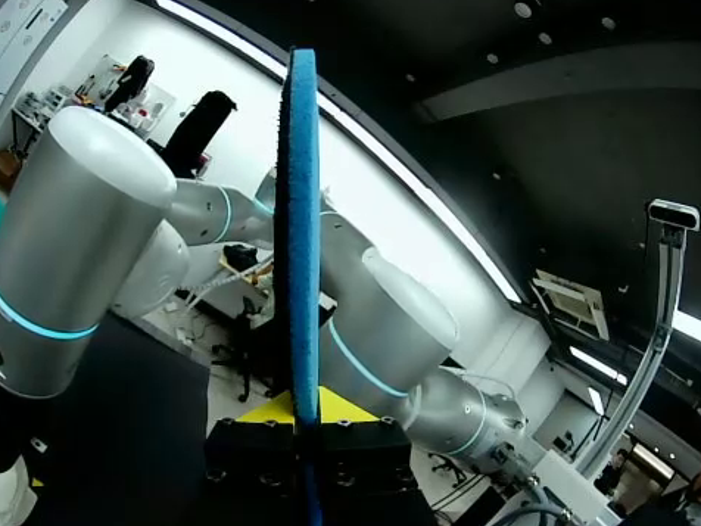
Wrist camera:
Compared to point column 470, row 80, how much farther from the lens is point column 463, row 227?
a: 1.53 meters b: 0.79 meters c: 2.95 meters d: 5.69 meters
a
Compared to point column 351, row 374, how much farther from the lens is point column 108, row 84?
a: 0.90 meters b: 0.21 meters c: 1.84 meters d: 0.44 meters
c
Compared to point column 75, row 338, how much farther from the lens is point column 234, row 411?
a: 3.61 meters b: 1.95 meters
b
How far away from the viewer does point column 542, row 410 sit?
a: 5.21 meters b: 9.48 meters
a
